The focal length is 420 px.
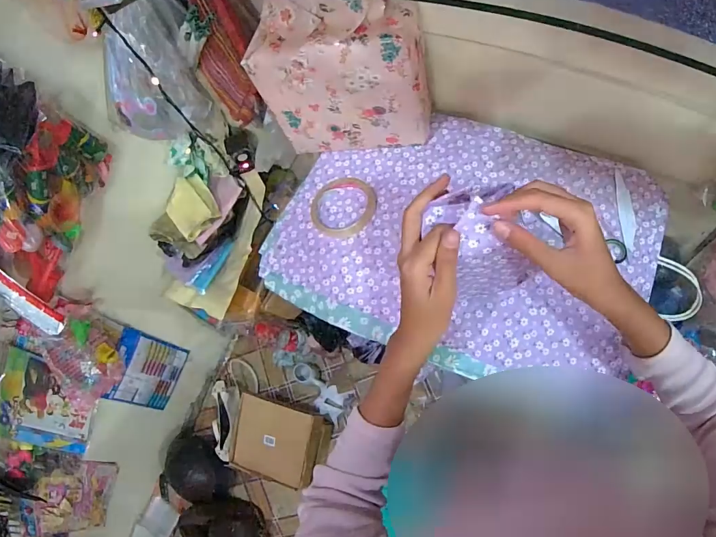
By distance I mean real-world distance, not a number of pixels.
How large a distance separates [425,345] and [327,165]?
35.0 centimetres

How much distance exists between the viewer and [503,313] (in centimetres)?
48.5

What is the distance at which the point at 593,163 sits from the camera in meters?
0.499

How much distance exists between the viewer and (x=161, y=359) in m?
1.265

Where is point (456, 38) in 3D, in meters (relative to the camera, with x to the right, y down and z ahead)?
(0.122, -0.303, 0.484)

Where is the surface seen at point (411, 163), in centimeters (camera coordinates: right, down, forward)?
(7.5, -14.9, 58.2)

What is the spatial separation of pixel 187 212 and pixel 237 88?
1.797 feet

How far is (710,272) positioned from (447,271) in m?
0.549

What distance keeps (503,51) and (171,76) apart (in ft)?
1.753

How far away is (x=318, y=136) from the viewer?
592 millimetres

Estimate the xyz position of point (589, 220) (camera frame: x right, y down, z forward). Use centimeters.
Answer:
(17.5, -3.4, 28.4)

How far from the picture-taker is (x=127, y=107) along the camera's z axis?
2.180ft

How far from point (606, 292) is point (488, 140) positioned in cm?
33.7

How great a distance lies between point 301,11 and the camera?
429 millimetres

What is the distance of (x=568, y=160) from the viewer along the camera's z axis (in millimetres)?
509

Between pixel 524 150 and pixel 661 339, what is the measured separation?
0.336 m

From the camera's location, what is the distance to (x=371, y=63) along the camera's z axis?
0.438 meters

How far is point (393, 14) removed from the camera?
40.5cm
